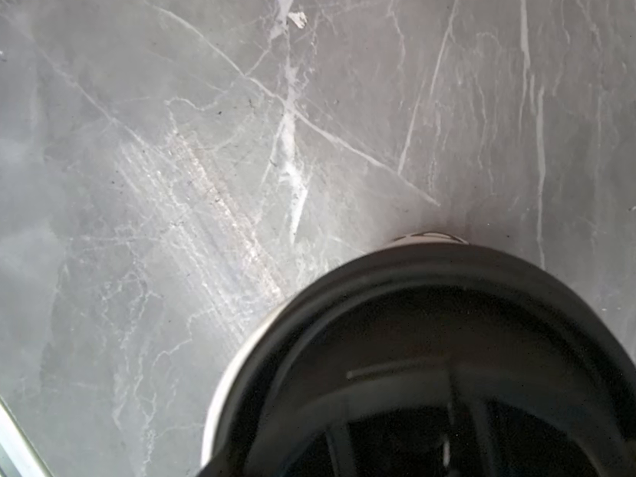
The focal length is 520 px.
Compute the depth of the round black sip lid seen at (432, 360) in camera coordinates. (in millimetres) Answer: Its depth is about 79 mm.
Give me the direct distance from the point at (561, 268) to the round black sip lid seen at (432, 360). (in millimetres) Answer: 145 mm
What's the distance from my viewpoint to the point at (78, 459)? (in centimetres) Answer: About 26.7 cm.
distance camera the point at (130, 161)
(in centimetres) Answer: Depth: 23.8 cm.
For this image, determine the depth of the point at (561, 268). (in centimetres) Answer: About 19.9 cm from the camera.
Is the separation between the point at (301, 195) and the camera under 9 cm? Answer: No.
